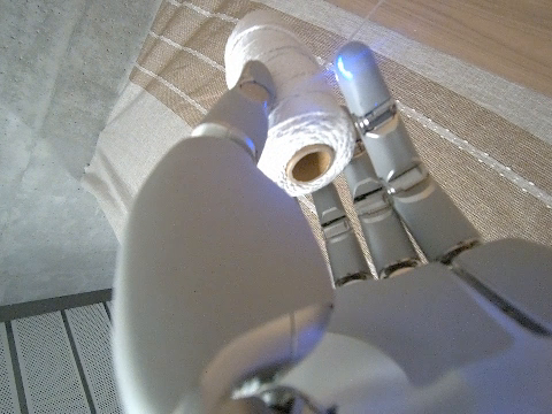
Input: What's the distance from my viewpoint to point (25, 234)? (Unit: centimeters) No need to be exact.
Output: Roughly 98 centimeters from the viewpoint.
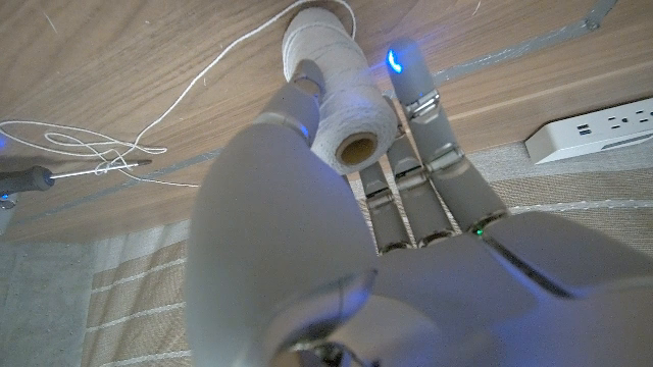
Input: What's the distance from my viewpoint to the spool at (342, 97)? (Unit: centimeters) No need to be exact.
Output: Roughly 11 centimeters from the viewpoint.
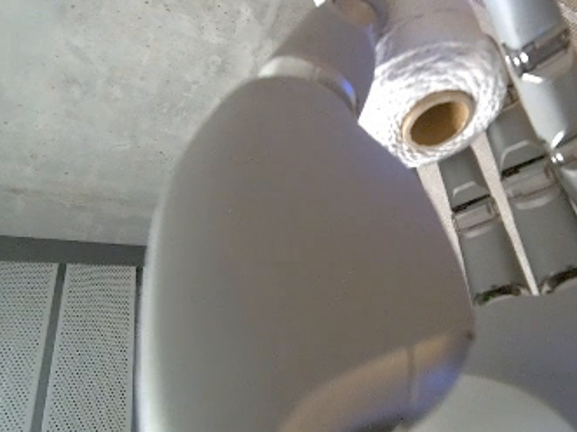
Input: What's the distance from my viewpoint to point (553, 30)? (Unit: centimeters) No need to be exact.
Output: Roughly 9 centimeters from the viewpoint.
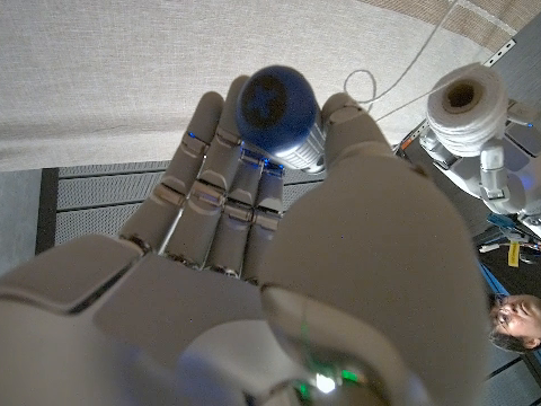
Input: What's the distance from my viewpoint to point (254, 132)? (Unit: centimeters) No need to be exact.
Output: Roughly 10 centimeters from the viewpoint.
